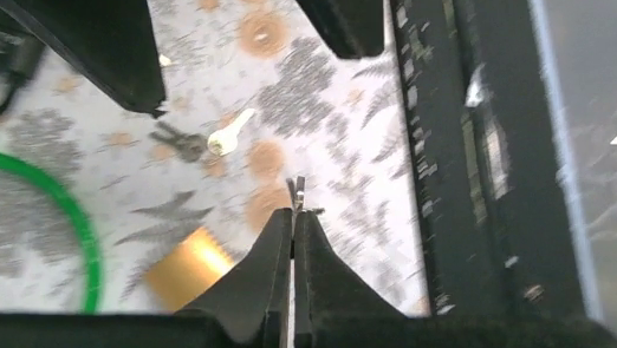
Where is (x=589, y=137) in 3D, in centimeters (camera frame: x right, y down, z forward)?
(23.6, -3.1, 42.7)

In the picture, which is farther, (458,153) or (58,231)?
(458,153)

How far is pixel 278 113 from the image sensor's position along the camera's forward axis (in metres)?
0.408

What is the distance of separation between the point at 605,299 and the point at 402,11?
11.30 inches

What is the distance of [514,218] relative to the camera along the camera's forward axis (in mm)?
411

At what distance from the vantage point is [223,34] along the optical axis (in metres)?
0.413

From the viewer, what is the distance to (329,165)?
407 mm

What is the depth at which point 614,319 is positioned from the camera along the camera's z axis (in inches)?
16.06

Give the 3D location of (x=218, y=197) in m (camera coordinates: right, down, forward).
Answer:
(-0.070, 0.018, 0.395)

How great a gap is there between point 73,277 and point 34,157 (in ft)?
0.320

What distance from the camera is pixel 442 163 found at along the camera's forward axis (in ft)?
1.359

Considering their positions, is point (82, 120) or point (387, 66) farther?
point (387, 66)

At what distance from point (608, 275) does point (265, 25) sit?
1.132 ft

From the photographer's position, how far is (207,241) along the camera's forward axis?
1.235 ft

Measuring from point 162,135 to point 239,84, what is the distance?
0.073m

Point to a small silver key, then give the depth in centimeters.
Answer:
(299, 194), 40.1 centimeters

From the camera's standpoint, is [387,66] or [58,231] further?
[387,66]

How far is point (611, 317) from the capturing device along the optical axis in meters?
0.408
